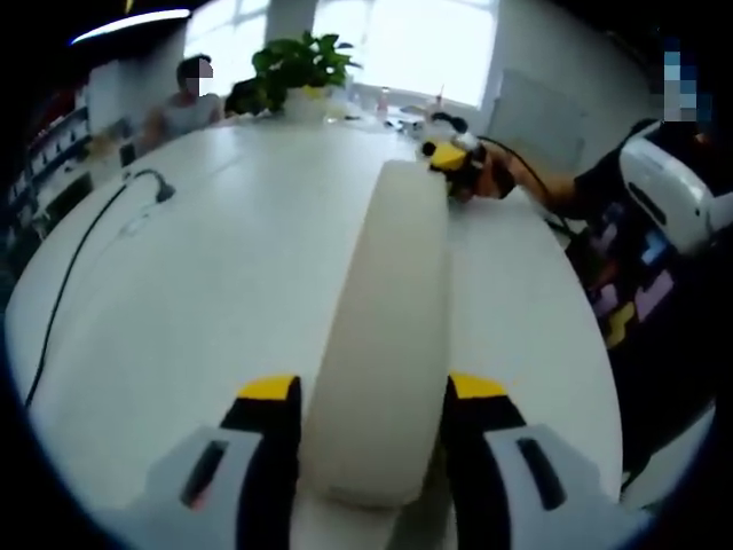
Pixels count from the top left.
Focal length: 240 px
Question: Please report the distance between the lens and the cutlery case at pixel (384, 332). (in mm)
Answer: approx. 103 millimetres

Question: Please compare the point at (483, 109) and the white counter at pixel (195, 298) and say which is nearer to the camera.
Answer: the white counter at pixel (195, 298)

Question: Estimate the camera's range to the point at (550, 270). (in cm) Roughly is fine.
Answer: approx. 23 centimetres

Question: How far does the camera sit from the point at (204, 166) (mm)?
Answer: approx. 345 millimetres

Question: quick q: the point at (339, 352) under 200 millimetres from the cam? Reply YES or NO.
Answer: YES

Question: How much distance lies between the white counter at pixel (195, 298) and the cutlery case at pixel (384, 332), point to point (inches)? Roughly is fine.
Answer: approx. 6 inches

